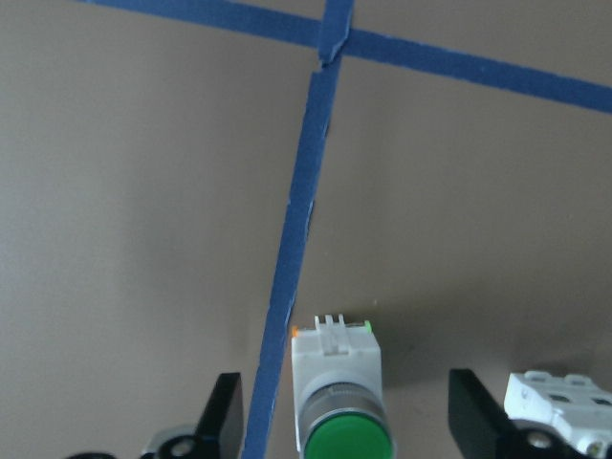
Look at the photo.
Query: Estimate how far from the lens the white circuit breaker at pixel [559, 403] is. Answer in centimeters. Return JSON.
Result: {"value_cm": 16.2}
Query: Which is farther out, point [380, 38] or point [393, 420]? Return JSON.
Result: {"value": "point [393, 420]"}
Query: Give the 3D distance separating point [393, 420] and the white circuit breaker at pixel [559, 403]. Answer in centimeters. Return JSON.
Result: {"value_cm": 6.5}
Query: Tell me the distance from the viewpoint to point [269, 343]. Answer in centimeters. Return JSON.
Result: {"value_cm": 18.1}
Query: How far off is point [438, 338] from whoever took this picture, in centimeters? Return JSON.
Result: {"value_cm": 18.3}
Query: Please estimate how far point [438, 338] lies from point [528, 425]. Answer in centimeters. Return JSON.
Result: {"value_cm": 4.5}
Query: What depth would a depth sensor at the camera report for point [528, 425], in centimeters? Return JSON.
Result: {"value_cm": 16.9}
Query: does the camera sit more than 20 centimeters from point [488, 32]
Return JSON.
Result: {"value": false}
